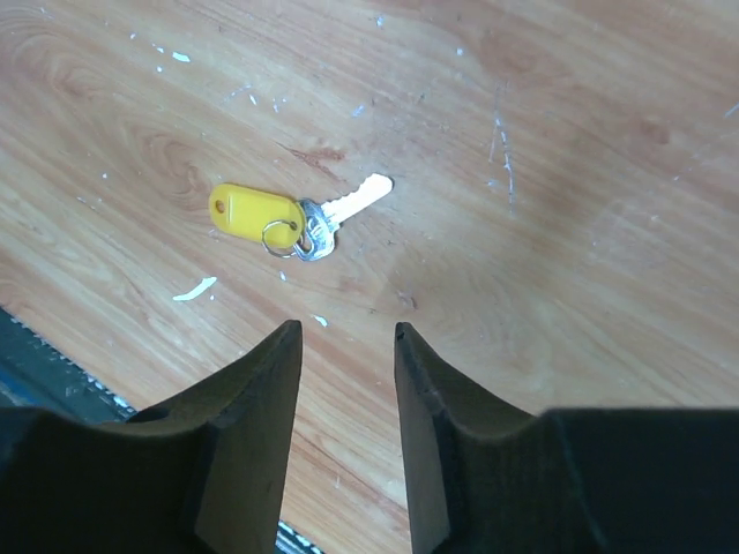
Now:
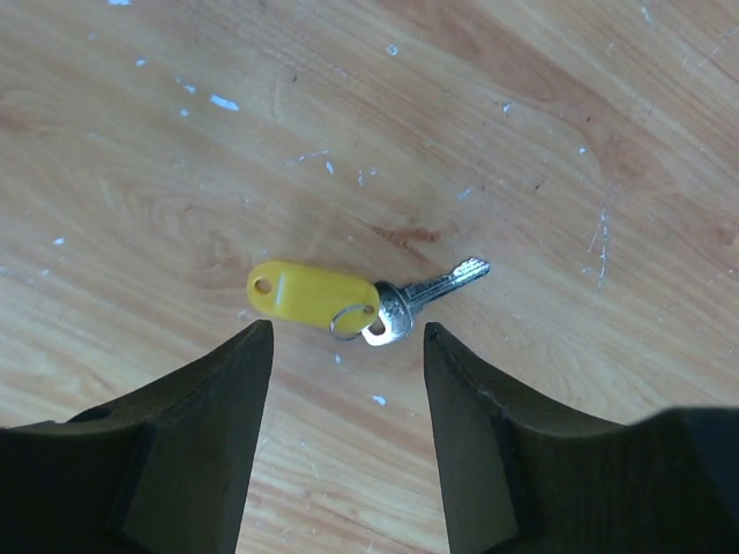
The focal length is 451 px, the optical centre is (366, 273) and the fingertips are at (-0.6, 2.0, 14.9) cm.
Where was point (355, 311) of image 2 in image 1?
[283, 227]
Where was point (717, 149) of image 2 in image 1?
[614, 26]
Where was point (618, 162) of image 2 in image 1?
[500, 58]
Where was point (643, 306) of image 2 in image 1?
[569, 225]
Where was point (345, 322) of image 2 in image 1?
[277, 236]
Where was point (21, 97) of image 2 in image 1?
[78, 73]
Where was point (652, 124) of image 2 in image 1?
[529, 10]
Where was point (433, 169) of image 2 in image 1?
[329, 90]
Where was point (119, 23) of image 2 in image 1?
[118, 9]
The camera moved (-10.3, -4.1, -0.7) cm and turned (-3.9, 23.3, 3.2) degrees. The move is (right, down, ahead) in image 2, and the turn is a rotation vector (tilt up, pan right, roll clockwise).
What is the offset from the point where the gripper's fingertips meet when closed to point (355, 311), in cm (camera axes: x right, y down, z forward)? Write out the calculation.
Match in image 1: (283, 227)
Lens distortion: small
With the camera's turn undone = (283, 227) rotated by (3.9, -23.3, -3.2) degrees = (59, 195)
Shift in x = 59 - 355 = -296 px
Pixels from centre = 59 - 366 = -307 px
Depth = (focal length * move right - pixels from centre * move ahead) / shift = (451 * (-10.3) - (-307) * (-0.7)) / (-296) = (-4645.3 - 214.9) / (-296) = -4860.2 / (-296) = 16.4 cm
Right of the camera = (x - centre x) * depth / focal length = (355 - 366) * 16.4 / 451 = -0.4 cm
Down from the camera = (y - centre y) * depth / focal length = (311 - 273) * 16.4 / 451 = 1.4 cm
Offset = (right, down, depth) - fingertips = (-0.4, 1.4, 16.4) - (-0.6, 2.0, 14.9) = (0.2, -0.6, 1.5) cm
Between the fingers? maybe
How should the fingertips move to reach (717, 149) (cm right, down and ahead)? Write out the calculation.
Match in image 1: (614, 26)
Lens distortion: small
With the camera's turn undone = (614, 26) rotated by (3.9, -23.3, -3.2) degrees = (401, 9)
Shift in x = 401 - 717 = -316 px
Pixels from centre = 401 - 366 = 35 px
Depth = (focal length * move right - pixels from centre * move ahead) / shift = (451 * (-10.3) - 35 * (-0.7)) / (-316) = (-4645.3 - (-24.5)) / (-316) = -4620.8 / (-316) = 14.6 cm
Right of the camera ~ 11.5 cm
Down from the camera ~ -4.1 cm
Offset = (right, down, depth) - fingertips = (11.5, -4.1, 14.6) - (-0.6, 2.0, 14.9) = (12.1, -6.1, -0.3) cm
Between the fingers? no
